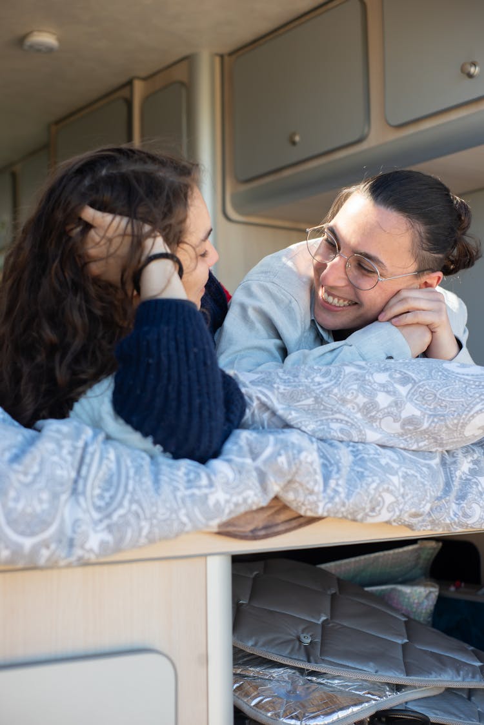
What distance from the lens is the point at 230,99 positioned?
2.02 meters

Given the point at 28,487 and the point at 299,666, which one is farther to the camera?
the point at 299,666

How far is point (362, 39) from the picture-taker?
1682 mm

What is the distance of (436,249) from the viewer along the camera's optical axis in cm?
109

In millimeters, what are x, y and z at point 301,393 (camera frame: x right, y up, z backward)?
(58, -31, -733)

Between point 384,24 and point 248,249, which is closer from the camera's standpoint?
point 384,24

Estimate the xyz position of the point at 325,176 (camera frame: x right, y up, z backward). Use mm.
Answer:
(198, 440, -1775)

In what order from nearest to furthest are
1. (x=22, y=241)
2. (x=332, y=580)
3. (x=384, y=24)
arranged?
(x=22, y=241), (x=332, y=580), (x=384, y=24)

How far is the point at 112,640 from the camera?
0.59m

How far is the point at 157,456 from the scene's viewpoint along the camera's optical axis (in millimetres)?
646

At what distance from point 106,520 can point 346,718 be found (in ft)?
1.29

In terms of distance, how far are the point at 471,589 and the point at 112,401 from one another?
0.84 metres

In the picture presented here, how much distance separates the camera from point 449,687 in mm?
910

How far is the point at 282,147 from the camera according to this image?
188 centimetres

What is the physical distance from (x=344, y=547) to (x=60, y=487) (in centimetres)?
84

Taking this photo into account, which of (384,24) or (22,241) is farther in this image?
(384,24)

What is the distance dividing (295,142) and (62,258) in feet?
3.95

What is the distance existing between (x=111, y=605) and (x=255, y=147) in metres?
1.57

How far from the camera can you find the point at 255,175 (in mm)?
1956

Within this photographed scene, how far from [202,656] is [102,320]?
1.13 feet

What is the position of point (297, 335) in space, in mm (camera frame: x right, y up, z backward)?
(75, 36, -1004)

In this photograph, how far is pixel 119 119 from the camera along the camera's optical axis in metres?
2.29

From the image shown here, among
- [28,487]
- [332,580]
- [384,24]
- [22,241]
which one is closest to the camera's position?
[28,487]
